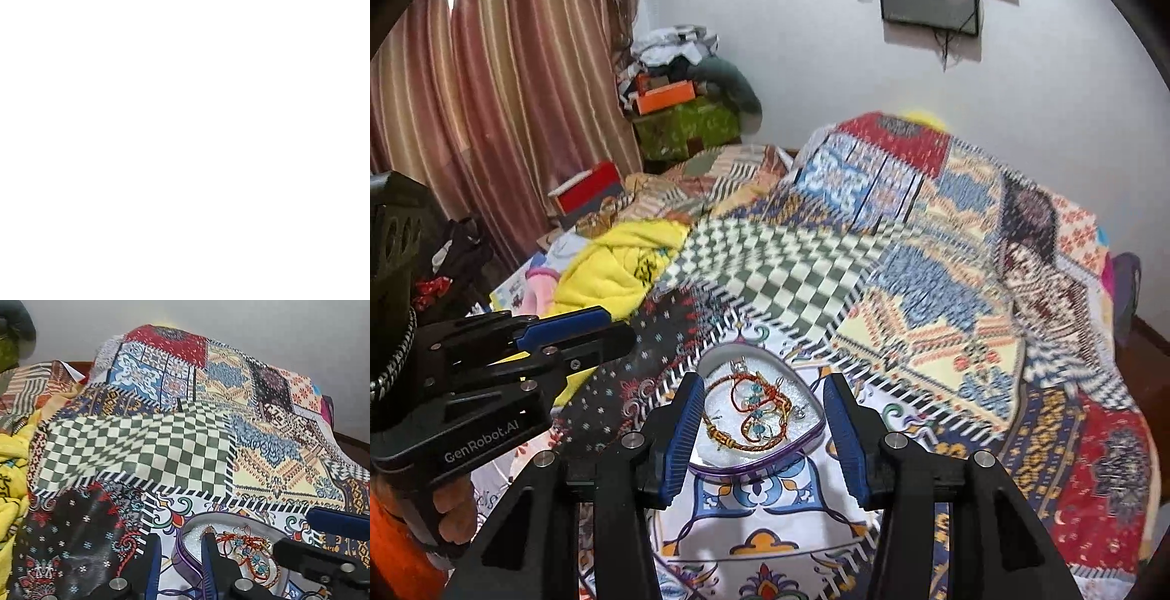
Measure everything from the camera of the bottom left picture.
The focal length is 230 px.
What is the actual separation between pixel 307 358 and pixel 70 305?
1567 mm

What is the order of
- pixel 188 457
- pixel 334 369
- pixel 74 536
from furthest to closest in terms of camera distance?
pixel 334 369
pixel 188 457
pixel 74 536

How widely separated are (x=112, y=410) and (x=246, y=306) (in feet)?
3.942

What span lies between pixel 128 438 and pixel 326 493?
0.267 metres

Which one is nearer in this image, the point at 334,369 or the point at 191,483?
the point at 191,483

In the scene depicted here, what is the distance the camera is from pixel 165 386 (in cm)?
54.9

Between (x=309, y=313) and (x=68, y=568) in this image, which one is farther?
(x=309, y=313)

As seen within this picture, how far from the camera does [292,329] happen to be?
4.059ft

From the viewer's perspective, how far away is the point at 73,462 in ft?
0.872

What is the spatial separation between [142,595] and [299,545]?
86 millimetres

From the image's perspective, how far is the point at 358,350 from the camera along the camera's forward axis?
125.2cm

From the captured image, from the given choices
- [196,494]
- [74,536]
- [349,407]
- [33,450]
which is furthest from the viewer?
[349,407]

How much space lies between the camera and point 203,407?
0.476 m

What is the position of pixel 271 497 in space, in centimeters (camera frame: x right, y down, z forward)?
(10.1, 5.3, 25.2)

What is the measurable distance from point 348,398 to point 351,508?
175.5 cm

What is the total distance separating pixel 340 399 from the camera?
5.058ft

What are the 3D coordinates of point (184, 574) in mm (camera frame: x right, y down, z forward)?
(0, 99, 165)

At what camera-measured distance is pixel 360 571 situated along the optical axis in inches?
2.89

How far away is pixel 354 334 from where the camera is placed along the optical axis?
1.176m

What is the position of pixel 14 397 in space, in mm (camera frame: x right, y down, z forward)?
(-620, -219, 664)

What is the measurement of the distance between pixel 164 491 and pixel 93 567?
0.339 feet

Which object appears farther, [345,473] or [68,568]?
[345,473]

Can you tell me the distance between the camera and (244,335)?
129.4 centimetres
